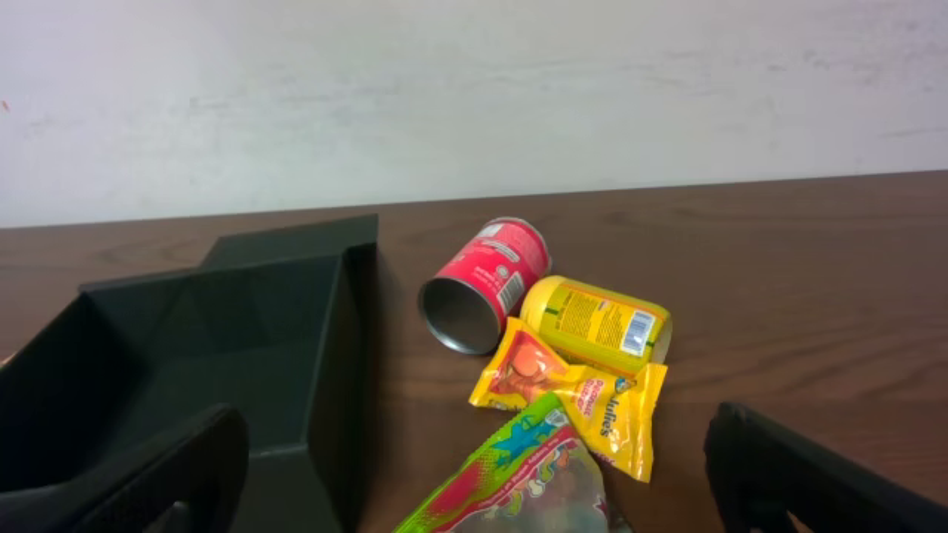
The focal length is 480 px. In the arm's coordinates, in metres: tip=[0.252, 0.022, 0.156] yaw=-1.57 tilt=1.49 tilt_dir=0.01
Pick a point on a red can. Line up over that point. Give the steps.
Red can: at (477, 282)
Spot straight below the gripper: below the image
Offset right in the image: about -0.009 m
Offset up in the image: about 0.223 m
Image right, in the arm's axes = (cos(yaw), sin(yaw)) = (cos(-1.57), sin(-1.57)) = (0.001, -1.000)
Image up, in the arm's axes = (-sin(yaw), cos(yaw)) = (1.000, 0.001)
Move = offset right * image right + offset up * image up = -0.009 * (0.001, -1.000) + 0.223 * (1.000, 0.001) = (0.223, 0.009) m
Goal = tip + move = (0.252, 0.022) + (0.223, 0.009) = (0.475, 0.031) m
Length of the move = sqrt(0.223^2 + 0.009^2) = 0.223 m
Lined up before the move (within 0.02 m)? 0.223 >= 0.02, so no
